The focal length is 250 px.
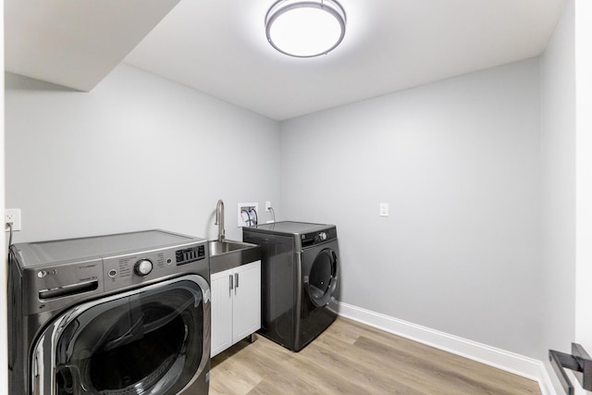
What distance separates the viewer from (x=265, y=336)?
2270 millimetres

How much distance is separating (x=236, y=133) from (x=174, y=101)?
0.69 meters

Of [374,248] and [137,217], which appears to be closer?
[137,217]

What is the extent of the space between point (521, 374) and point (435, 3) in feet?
8.19

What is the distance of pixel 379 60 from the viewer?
1808 mm

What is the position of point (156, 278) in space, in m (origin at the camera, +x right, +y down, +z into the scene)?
(-0.70, 0.41, 1.24)

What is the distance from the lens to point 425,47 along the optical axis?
5.44ft

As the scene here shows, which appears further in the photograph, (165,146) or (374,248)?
(374,248)

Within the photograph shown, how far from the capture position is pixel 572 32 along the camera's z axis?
1.17 metres

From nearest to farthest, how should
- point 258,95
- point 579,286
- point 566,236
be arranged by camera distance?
point 579,286 → point 566,236 → point 258,95

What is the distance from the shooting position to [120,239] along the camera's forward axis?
1.57 metres

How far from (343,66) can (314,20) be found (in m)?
0.67

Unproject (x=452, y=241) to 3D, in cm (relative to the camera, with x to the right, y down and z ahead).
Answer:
(131, 37, 206)

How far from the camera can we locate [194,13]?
134cm

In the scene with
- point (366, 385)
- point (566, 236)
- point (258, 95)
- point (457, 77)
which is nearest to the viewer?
point (566, 236)

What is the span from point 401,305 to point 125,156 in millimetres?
2660

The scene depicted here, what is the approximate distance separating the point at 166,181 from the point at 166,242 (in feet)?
2.70

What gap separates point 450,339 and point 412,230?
93cm

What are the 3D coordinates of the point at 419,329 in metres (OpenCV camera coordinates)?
(1.10, 1.18, 2.21)

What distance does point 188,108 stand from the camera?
2.22 metres

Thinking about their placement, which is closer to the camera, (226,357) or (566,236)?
(566,236)

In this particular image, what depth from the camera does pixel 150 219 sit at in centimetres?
197

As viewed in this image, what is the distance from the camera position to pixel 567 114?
1238 mm
